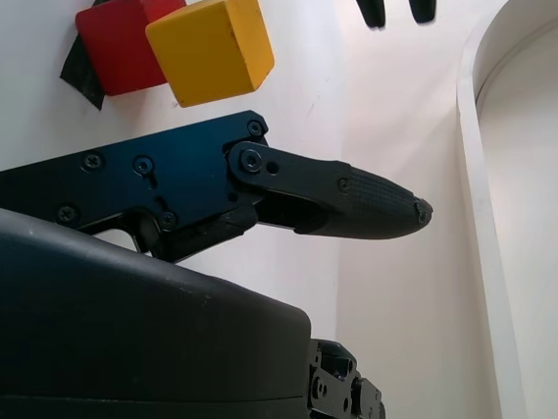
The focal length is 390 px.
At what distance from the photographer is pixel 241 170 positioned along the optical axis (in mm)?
90

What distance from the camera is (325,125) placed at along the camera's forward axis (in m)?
0.631

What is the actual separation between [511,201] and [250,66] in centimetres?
64.5

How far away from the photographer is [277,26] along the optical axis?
0.490m

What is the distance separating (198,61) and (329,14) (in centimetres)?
63.8

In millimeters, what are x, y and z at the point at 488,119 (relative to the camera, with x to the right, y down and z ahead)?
(416, -179, 763)

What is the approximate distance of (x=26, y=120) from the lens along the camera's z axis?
0.626 ft

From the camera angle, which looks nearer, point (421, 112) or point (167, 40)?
point (167, 40)

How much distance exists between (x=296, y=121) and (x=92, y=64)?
1.072 feet

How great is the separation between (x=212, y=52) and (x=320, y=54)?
50.5 centimetres

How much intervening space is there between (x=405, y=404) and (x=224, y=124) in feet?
2.088

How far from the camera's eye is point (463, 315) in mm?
617

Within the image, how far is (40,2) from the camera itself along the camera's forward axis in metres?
0.204

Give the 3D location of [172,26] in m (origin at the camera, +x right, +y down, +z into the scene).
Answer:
(-0.051, -0.087, 0.185)

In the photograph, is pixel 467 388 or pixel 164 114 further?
pixel 467 388

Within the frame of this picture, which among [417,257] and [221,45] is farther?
[417,257]

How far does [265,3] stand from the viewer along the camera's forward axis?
18.19 inches

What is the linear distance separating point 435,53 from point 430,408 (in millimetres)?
703

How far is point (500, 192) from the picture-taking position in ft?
2.271

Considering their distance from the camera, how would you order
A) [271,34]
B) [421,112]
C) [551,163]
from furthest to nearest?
[421,112]
[551,163]
[271,34]

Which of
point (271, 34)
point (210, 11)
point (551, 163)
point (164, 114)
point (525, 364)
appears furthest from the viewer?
point (551, 163)

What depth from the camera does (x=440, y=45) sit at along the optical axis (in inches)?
33.20

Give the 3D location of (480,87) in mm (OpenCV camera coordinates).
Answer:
(411, -249, 788)
